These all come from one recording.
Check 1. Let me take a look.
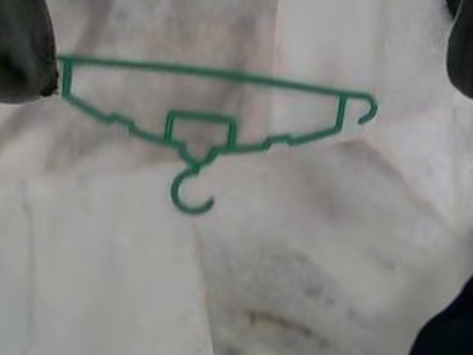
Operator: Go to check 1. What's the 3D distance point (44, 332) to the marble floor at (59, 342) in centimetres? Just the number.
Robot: 2.0
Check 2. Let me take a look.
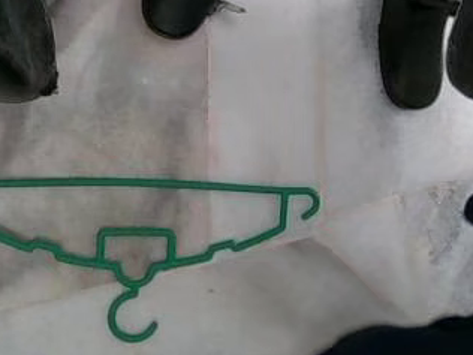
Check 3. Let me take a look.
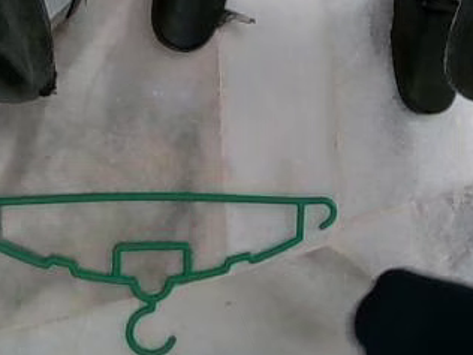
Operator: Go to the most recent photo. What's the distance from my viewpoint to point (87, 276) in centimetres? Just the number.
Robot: 57.4
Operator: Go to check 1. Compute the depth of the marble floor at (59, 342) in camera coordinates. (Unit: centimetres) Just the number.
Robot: 68.2
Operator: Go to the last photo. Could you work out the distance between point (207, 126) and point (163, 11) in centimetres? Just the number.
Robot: 11.8
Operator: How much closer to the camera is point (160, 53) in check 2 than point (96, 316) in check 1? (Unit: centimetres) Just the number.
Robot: 9.4
